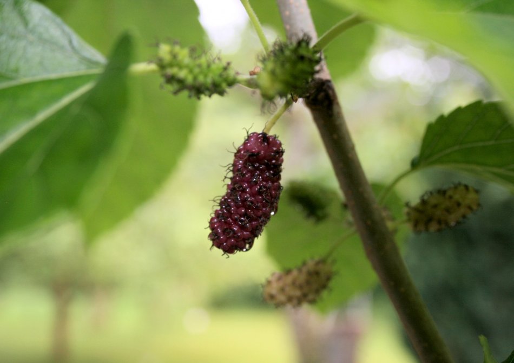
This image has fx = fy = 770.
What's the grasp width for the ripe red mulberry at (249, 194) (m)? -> The breadth of the ripe red mulberry at (249, 194) is about 0.011 meters.
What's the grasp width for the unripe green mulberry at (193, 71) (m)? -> The breadth of the unripe green mulberry at (193, 71) is about 0.009 meters.
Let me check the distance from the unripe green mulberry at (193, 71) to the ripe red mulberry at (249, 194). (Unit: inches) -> The real-world distance between the unripe green mulberry at (193, 71) and the ripe red mulberry at (249, 194) is approximately 1.1 inches.
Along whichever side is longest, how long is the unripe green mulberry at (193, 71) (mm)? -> Judging from the image, the unripe green mulberry at (193, 71) is about 15 millimeters long.
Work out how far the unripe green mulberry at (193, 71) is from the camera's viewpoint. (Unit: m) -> Seen from the camera, the unripe green mulberry at (193, 71) lies at a depth of 0.148 meters.
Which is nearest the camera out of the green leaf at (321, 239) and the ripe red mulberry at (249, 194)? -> Of the green leaf at (321, 239) and the ripe red mulberry at (249, 194), the camera is closer to the ripe red mulberry.
